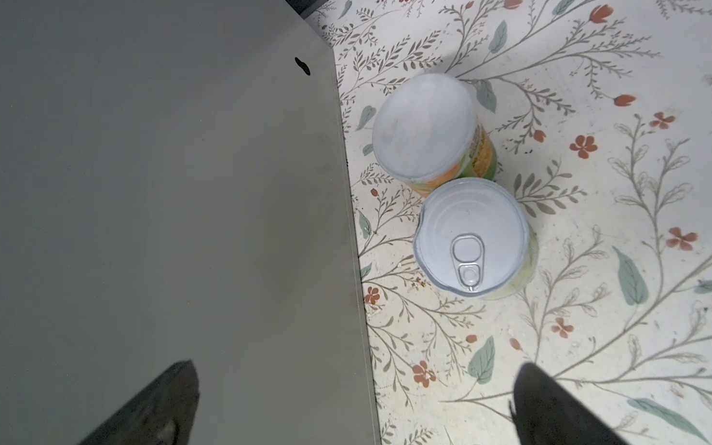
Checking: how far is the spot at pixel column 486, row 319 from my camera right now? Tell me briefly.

Looks like 25.7 cm.

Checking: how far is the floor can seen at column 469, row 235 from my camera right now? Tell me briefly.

Looks like 21.6 cm.

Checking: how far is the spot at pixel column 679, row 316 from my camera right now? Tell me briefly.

Looks like 19.9 cm.

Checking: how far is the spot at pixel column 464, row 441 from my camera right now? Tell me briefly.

Looks like 25.1 cm.

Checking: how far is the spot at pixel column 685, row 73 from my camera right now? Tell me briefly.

Looks like 21.5 cm.

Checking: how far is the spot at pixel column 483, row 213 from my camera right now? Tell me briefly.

Looks like 21.3 cm.

